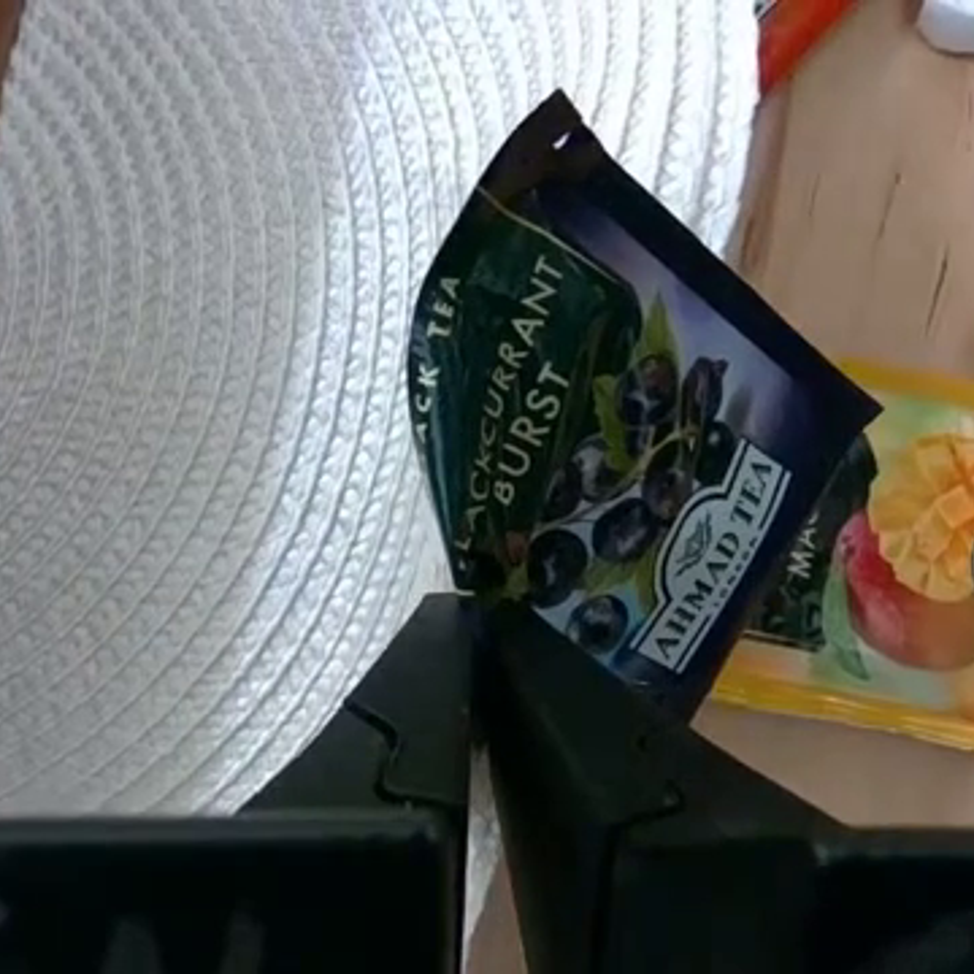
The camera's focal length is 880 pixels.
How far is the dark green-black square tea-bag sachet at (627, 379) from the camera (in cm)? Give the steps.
True size ≈ 4.9 cm
Edge pixels: (495, 596), (706, 252)
Apparent size = sqrt((706 - 495)^2 + (596 - 252)^2) = 404 px
Depth = focal length * true size / apparent size = 880 * 4.9 / 404 = 10.7 cm
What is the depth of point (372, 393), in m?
0.158
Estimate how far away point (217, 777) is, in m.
0.154
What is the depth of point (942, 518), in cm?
15.5
